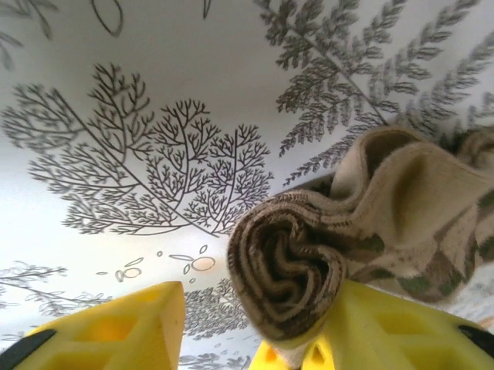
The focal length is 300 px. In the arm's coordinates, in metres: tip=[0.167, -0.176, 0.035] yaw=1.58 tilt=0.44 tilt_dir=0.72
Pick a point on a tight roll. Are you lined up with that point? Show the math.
Tight roll: pixel (285, 270)
Going straight down, the gripper lands at: (255, 295)
Offset right in the picture: about 0.010 m
Offset up in the picture: about 0.008 m
Picture right, in the arm's axes = (cos(yaw), sin(yaw)) = (cos(1.58), sin(1.58)) = (-0.009, 1.000)
Picture up, in the arm's axes = (-sin(yaw), cos(yaw)) = (-1.000, -0.009)
Move = offset right * picture right + offset up * picture up = 0.010 * (-0.009, 1.000) + 0.008 * (-1.000, -0.009) = (-0.008, 0.010) m
Target = tip + move = (0.167, -0.176) + (-0.008, 0.010) = (0.159, -0.166) m
Length of the move = sqrt((-0.008)^2 + 0.010^2) = 0.013 m
Lined up (within 0.02 m)? 0.013 < 0.02, so yes
